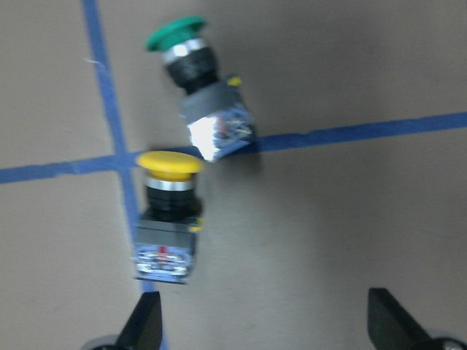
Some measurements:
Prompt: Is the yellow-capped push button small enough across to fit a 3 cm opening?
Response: Yep

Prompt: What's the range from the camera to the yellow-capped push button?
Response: 21.0 cm

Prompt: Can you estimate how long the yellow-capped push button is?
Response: 3.8 cm

